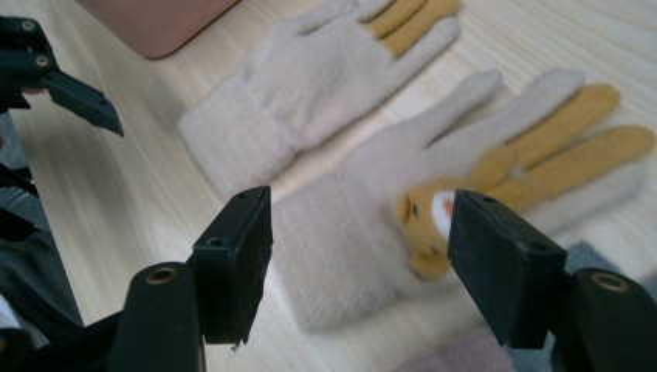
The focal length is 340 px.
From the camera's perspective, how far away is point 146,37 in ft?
0.823

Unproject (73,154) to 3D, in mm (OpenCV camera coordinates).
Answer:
(-198, -25, 260)

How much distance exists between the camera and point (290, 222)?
7.21 inches

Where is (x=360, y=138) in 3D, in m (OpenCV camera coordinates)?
(0.020, -0.029, 0.210)

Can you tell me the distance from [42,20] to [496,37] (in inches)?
16.32

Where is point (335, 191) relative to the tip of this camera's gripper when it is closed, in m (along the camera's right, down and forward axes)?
(-0.005, -0.004, 0.072)

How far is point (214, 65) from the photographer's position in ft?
0.854

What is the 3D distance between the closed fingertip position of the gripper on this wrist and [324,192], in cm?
7.4

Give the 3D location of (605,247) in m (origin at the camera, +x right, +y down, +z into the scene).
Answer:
(0.132, 0.029, 0.160)

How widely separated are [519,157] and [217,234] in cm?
16.1

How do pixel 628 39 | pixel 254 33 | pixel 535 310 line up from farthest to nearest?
pixel 254 33
pixel 628 39
pixel 535 310

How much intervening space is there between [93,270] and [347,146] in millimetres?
183

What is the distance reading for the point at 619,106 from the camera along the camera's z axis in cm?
18.2

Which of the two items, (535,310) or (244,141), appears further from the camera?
(244,141)

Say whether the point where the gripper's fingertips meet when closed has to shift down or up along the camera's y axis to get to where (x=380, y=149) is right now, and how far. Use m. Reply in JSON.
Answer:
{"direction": "up", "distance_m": 0.027}

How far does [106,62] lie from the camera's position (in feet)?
0.952

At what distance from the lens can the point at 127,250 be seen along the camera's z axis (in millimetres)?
218

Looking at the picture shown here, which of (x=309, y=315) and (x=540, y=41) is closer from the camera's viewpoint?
(x=309, y=315)

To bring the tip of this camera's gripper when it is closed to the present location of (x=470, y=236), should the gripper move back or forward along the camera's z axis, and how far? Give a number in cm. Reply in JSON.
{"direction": "back", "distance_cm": 2.4}

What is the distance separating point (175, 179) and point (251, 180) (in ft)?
0.216

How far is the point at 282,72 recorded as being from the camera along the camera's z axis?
20.8cm

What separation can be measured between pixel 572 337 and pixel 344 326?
127 millimetres

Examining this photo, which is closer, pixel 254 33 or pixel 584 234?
pixel 584 234

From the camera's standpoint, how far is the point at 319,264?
17.0cm

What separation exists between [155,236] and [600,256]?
0.246m

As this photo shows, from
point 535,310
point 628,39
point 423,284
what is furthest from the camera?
point 628,39

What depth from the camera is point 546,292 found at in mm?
67
